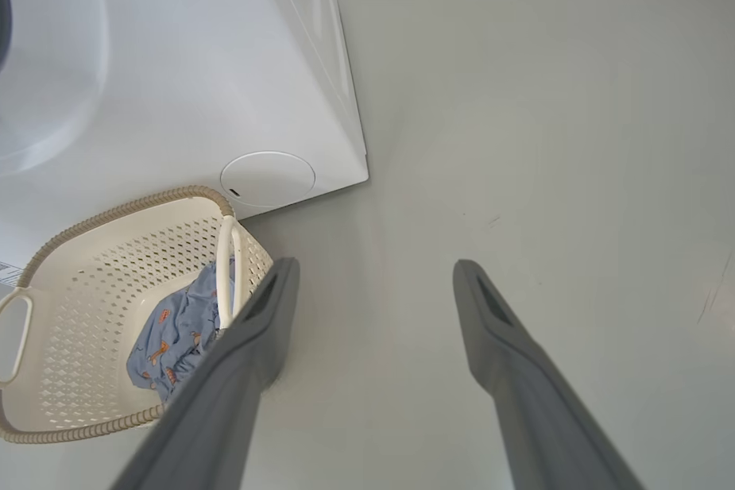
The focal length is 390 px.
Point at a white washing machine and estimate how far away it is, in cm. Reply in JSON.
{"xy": [146, 66], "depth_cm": 29.3}
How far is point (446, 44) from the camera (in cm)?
55.6
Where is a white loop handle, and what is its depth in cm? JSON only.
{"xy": [16, 295], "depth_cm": 40.6}
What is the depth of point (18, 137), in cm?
35.1
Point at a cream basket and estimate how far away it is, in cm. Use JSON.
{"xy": [132, 255], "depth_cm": 46.8}
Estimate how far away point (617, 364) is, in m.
0.326
